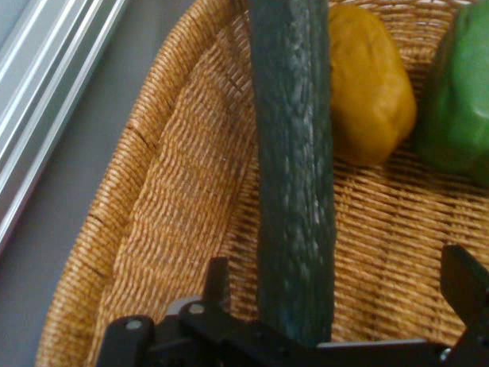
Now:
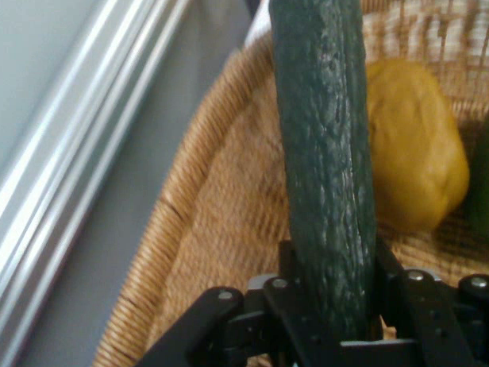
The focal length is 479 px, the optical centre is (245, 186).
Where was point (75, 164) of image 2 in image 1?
[38, 102]
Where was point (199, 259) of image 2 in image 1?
[165, 187]
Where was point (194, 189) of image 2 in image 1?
[161, 120]
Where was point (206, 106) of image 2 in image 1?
[172, 41]
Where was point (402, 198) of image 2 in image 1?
[354, 132]
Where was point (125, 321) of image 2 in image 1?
[94, 238]
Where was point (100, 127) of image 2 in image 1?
[63, 66]
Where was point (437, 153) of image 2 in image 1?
[387, 89]
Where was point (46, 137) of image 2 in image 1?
[8, 74]
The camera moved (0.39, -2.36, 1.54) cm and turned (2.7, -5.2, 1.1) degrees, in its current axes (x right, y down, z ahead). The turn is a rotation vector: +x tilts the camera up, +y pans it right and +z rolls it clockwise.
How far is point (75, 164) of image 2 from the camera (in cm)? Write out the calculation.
Match in image 1: (38, 102)
Lens distortion: small
Corrected for the turn = (38, 102) rotated by (-2.7, 5.2, -1.1) degrees = (88, 131)
Parallax in y = 131 − 164 = -33 px
Pixels from centre = 131 − 186 = -55 px
Depth = (focal length × move down − pixels from centre × move ahead) / parallax = (479 × (-2.36) − (-55) × 1.54) / (-33) = (-1130.44 − (-84.7)) / (-33) = -1045.74 / (-33) = 31.7 cm
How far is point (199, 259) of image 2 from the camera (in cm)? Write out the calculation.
Match in image 1: (165, 187)
Lens distortion: small
Corrected for the turn = (165, 187) rotated by (-2.7, 5.2, -1.1) degrees = (209, 211)
Parallax in y = 211 − 259 = -48 px
Pixels from centre = 211 − 186 = 25 px
Depth = (focal length × move down − pixels from centre × move ahead) / parallax = (479 × (-2.36) − 25 × 1.54) / (-48) = (-1130.44 − 38.5) / (-48) = -1168.94 / (-48) = 24.4 cm
